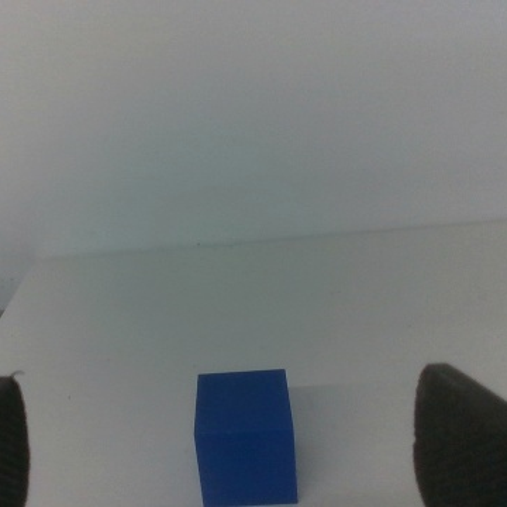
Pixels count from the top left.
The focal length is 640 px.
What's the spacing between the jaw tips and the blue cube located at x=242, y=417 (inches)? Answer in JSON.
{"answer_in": 8.0}
